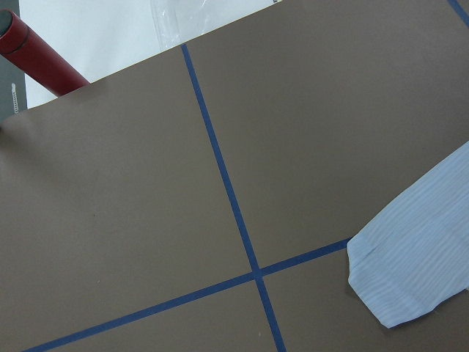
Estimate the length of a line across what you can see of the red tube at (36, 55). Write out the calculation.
Actual span ≈ 6.0 cm
Endpoints: (23, 70), (47, 44)
Span in pixels = √((47 − 23)² + (70 − 44)²) = 35 px
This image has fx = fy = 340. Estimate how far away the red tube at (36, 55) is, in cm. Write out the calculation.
Depth = focal length × actual span / span in pixels = 340 × 6.0 / 35 = 58.3 cm
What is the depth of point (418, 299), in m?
0.387
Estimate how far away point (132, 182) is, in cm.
52.2
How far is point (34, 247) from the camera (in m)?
0.526
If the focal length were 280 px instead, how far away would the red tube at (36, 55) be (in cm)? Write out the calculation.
Depth = focal length × actual span / span in pixels = 280 × 6.0 / 35 = 48.0 cm
